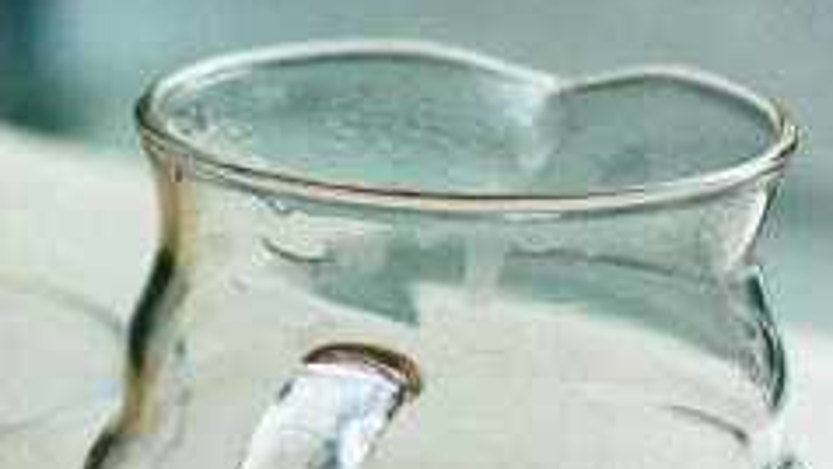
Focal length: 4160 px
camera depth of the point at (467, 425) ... 61 cm
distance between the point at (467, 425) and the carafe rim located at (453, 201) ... 6 cm
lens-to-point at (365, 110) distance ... 65 cm
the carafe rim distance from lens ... 57 cm
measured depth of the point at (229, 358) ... 61 cm
